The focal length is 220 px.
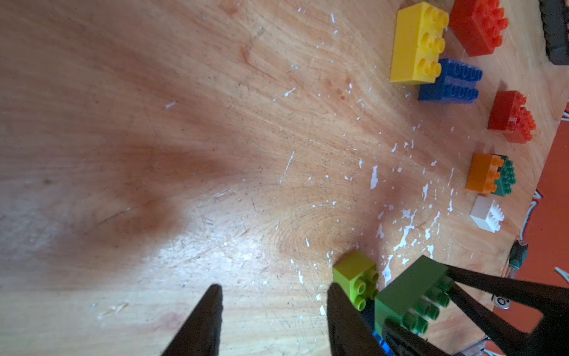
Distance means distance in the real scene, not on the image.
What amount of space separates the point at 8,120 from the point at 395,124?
23.3cm

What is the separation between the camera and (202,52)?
103mm

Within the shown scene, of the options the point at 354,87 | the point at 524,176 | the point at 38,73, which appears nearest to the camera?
the point at 38,73

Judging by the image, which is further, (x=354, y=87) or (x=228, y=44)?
(x=354, y=87)

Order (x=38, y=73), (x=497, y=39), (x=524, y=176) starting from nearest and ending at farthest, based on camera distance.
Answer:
(x=38, y=73) → (x=497, y=39) → (x=524, y=176)

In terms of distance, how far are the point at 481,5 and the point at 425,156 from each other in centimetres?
12.9

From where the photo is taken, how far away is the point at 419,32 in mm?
160

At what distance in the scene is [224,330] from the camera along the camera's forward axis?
14.7cm

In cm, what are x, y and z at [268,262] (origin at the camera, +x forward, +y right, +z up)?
(15.5, -1.2, -5.4)

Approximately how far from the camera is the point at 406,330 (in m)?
0.166

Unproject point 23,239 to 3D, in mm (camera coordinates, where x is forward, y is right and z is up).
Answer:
(83, -102, -22)

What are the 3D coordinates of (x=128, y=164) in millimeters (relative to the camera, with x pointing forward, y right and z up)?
(97, -70, 6)

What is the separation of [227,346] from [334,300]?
10.6 cm

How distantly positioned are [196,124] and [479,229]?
481 mm

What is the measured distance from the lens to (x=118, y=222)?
10.0 centimetres

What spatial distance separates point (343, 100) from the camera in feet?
0.523

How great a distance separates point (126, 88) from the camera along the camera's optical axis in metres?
0.090

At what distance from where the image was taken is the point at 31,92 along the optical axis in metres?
0.075

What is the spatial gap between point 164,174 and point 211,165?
0.023 meters

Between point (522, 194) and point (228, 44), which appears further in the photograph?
point (522, 194)

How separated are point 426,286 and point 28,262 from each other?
236 mm

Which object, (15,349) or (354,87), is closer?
(15,349)

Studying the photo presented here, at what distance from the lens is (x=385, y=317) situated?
0.178 metres
